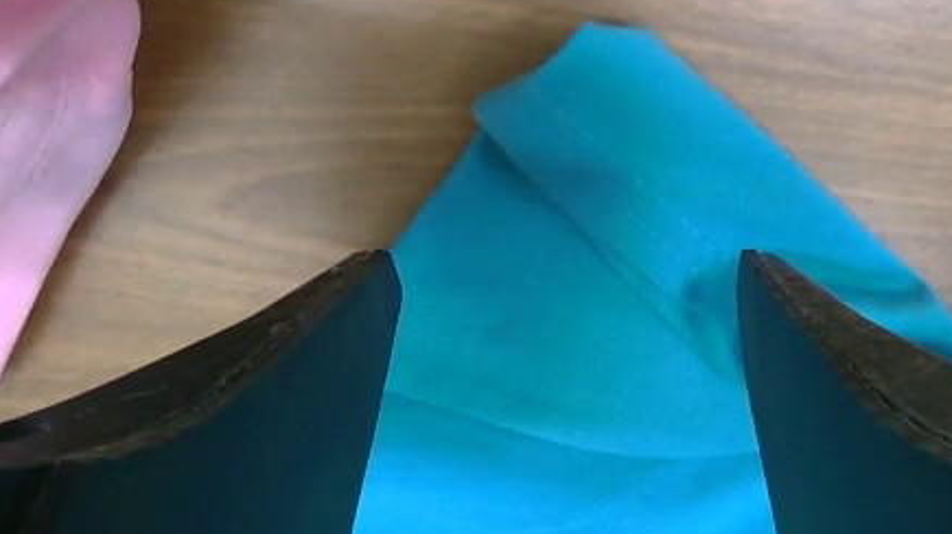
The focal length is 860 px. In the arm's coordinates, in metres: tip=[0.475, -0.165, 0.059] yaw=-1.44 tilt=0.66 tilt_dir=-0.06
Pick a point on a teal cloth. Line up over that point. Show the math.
Teal cloth: pixel (565, 524)
Going straight down, the gripper lands at: (548, 211)
Offset right in the image: about 0.003 m
Offset up in the image: about -0.079 m
Image right, in the arm's axes = (cos(yaw), sin(yaw)) = (cos(-1.44), sin(-1.44)) = (0.130, -0.991)
Image up, in the arm's axes = (-sin(yaw), cos(yaw)) = (0.991, 0.130)
Move = offset right * image right + offset up * image up = 0.003 * (0.130, -0.991) + (-0.079) * (0.991, 0.130) = (-0.078, -0.013) m
Target = tip + move = (0.475, -0.165) + (-0.078, -0.013) = (0.397, -0.178) m
Length of the move = sqrt((-0.078)^2 + (-0.013)^2) = 0.079 m
Lined up before the move (within 0.02 m)? 0.079 >= 0.02, so no
